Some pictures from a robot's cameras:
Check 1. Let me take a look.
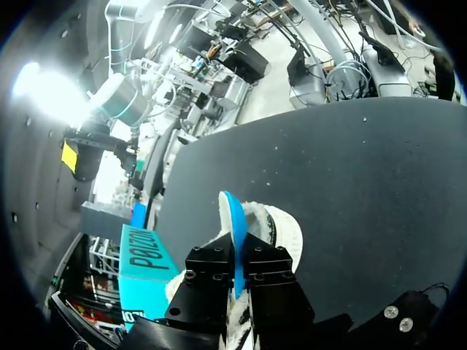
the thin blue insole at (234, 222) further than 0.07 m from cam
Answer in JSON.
{"answer": true}
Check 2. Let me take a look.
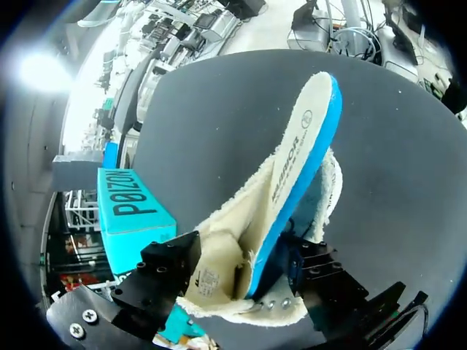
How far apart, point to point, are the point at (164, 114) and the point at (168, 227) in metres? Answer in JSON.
{"answer_m": 0.300}
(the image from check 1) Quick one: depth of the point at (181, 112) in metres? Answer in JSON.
{"answer_m": 3.159}
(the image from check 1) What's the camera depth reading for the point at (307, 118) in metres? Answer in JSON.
{"answer_m": 0.180}
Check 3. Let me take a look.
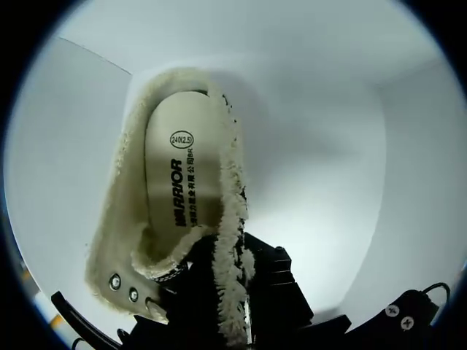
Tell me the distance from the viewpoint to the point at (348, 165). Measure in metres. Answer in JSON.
{"answer_m": 0.120}
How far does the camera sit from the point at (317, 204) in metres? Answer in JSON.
{"answer_m": 0.126}
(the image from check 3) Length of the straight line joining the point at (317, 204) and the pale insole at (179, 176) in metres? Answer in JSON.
{"answer_m": 0.117}
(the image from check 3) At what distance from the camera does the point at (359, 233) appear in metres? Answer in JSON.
{"answer_m": 0.130}
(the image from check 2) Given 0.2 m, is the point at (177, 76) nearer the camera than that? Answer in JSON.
{"answer": false}
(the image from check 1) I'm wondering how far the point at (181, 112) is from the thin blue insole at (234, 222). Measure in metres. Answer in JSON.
{"answer_m": 3.688}
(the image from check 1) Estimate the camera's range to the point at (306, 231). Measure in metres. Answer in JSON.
{"answer_m": 0.141}
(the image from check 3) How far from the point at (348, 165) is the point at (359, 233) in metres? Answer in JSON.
{"answer_m": 0.087}
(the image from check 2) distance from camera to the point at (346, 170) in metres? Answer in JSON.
{"answer_m": 0.133}
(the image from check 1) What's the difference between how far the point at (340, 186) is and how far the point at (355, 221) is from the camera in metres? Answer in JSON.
{"answer_m": 0.022}
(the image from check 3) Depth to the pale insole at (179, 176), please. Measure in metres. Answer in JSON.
{"answer_m": 0.096}
